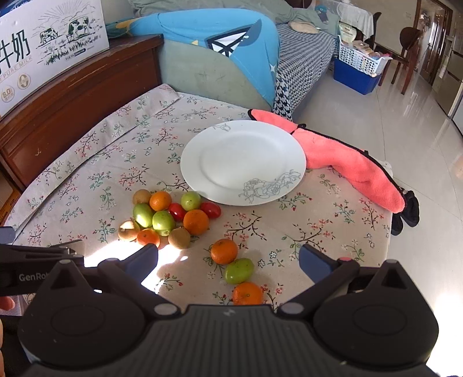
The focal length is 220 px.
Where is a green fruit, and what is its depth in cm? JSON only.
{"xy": [239, 271], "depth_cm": 22.4}
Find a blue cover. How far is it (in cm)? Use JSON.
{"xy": [219, 49], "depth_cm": 40.2}
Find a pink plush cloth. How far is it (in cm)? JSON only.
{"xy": [350, 162], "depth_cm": 31.4}
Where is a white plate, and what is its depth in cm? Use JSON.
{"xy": [243, 162], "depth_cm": 35.6}
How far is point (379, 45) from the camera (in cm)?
140.1
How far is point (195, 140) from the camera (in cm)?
38.4
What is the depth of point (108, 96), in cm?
39.8
